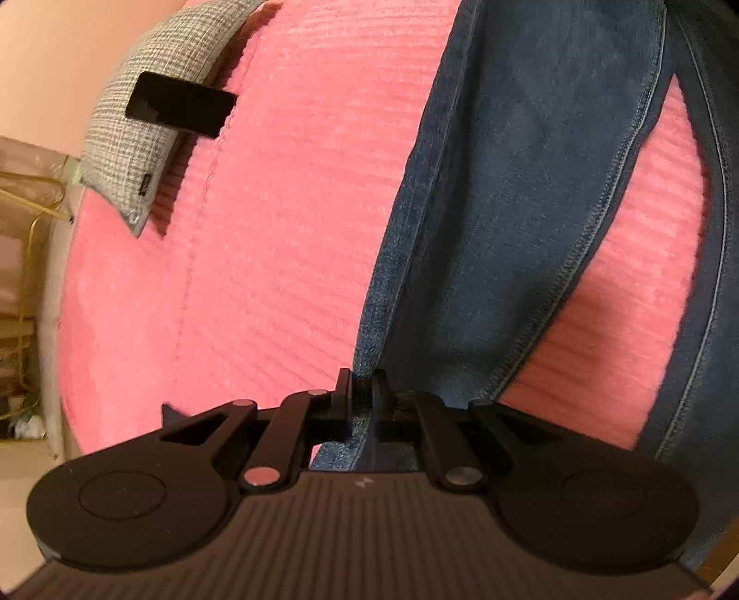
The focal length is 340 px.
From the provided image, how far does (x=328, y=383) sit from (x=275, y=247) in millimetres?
133

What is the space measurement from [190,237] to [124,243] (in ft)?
0.699

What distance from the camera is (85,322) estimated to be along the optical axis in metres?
0.555

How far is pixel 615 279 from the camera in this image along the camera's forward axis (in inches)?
7.23

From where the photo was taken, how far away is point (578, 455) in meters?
0.062

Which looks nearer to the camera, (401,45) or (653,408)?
(653,408)

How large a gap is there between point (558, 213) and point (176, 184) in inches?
17.76

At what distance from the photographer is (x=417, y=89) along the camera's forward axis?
9.93 inches

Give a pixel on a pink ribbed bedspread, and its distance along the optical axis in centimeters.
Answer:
[287, 221], 30.4 centimeters

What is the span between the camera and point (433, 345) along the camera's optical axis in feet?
0.766

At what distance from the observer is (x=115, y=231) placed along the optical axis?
48.7 cm

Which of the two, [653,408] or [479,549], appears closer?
[479,549]

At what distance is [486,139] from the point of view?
212 millimetres

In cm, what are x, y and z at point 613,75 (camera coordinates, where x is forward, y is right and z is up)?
(16.8, 18.6, 17.5)

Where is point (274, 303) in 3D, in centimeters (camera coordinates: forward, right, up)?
(30.4, -8.7, 0.2)

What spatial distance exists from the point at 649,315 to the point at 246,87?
481 millimetres

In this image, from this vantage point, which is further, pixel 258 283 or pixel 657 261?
pixel 258 283

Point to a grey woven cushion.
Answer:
(123, 146)

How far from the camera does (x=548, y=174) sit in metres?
0.196
